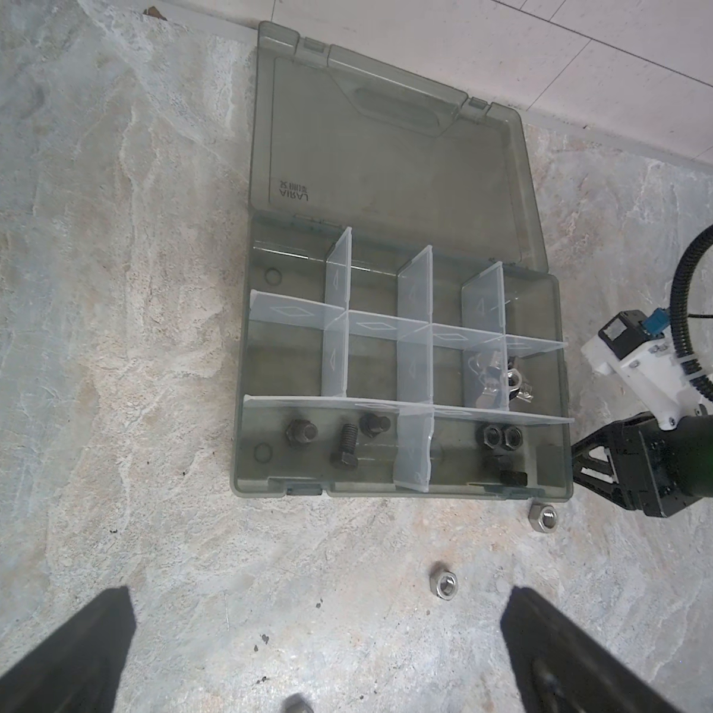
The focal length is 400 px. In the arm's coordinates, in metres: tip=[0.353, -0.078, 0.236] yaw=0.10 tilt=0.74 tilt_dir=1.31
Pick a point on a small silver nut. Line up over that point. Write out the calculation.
Small silver nut: pixel (542, 513)
Where the gripper would land: (221, 516)
Error right in the image ≈ 0.302 m
Error up in the image ≈ -0.007 m
Image right, in the arm's axes = (cos(yaw), sin(yaw)) = (cos(0.10), sin(0.10)) = (0.995, 0.100)
Image up, in the arm's axes = (-sin(yaw), cos(yaw)) = (-0.100, 0.995)
Move = error right × image right + error up × image up = 0.302 × (0.995, 0.100) + (-0.007) × (-0.100, 0.995) = (0.301, 0.023) m
New position = tip + move = (0.353, -0.078) + (0.301, 0.023) = (0.654, -0.055) m
Length of the move = √(0.301² + 0.023²) = 0.302 m
Lined up already (within 0.02 m)? 0.302 ≥ 0.02, so no
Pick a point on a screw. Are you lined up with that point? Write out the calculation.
Screw: pixel (344, 458)
Where the gripper would land: (221, 516)
Error right in the image ≈ 0.095 m
Error up in the image ≈ 0.040 m
Image right, in the arm's axes = (cos(yaw), sin(yaw)) = (cos(0.10), sin(0.10)) = (0.995, 0.100)
Image up, in the arm's axes = (-sin(yaw), cos(yaw)) = (-0.100, 0.995)
Move = error right × image right + error up × image up = 0.095 × (0.995, 0.100) + 0.040 × (-0.100, 0.995) = (0.091, 0.049) m
New position = tip + move = (0.353, -0.078) + (0.091, 0.049) = (0.444, -0.029) m
Length of the move = √(0.091² + 0.049²) = 0.103 m
Lined up (within 0.02 m)? 0.103 ≥ 0.02, so no
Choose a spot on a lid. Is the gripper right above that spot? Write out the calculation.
Lid: pixel (379, 152)
Where the gripper would land: (221, 516)
Error right in the image ≈ 0.140 m
Error up in the image ≈ 0.327 m
Image right, in the arm's axes = (cos(yaw), sin(yaw)) = (cos(0.10), sin(0.10)) = (0.995, 0.100)
Image up, in the arm's axes = (-sin(yaw), cos(yaw)) = (-0.100, 0.995)
Move = error right × image right + error up × image up = 0.140 × (0.995, 0.100) + 0.327 × (-0.100, 0.995) = (0.107, 0.339) m
New position = tip + move = (0.353, -0.078) + (0.107, 0.339) = (0.460, 0.261) m
Length of the move = √(0.107² + 0.339²) = 0.355 m
Lined up (within 0.02 m)? 0.355 ≥ 0.02, so no
